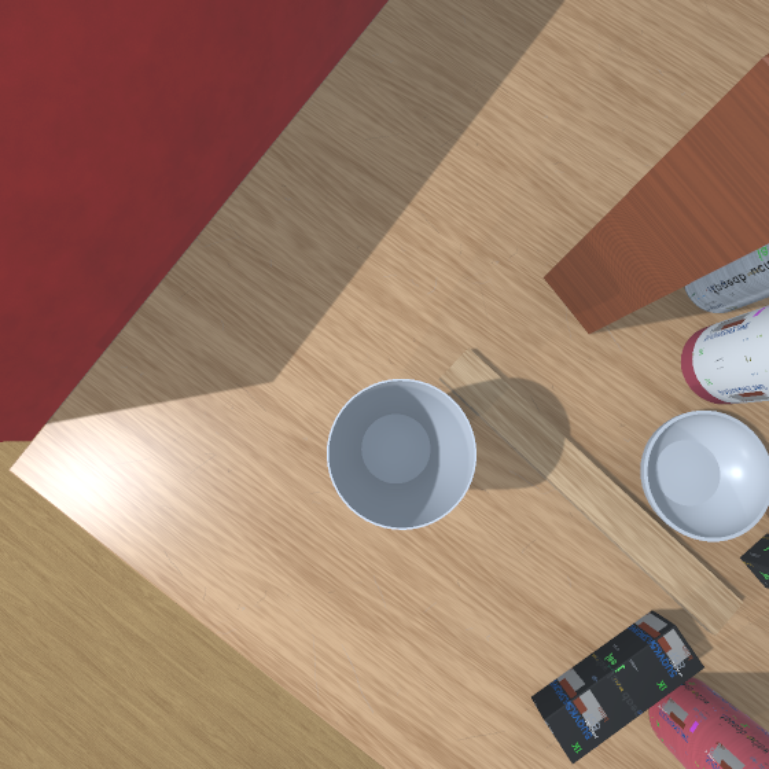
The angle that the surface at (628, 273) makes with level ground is 90 deg.
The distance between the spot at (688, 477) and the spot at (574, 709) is 18.9 centimeters.
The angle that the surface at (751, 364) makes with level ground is 90 deg.
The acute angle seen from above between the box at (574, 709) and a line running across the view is 33 deg.
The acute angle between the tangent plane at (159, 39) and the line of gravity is 0 deg.
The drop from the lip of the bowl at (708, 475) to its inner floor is 2.4 centimeters.
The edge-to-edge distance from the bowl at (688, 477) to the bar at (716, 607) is 0.6 centimeters.
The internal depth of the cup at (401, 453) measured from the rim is 11.6 centimeters.
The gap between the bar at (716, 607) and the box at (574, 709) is 1.7 centimeters.
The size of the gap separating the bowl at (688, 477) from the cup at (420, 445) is 14.7 centimeters.
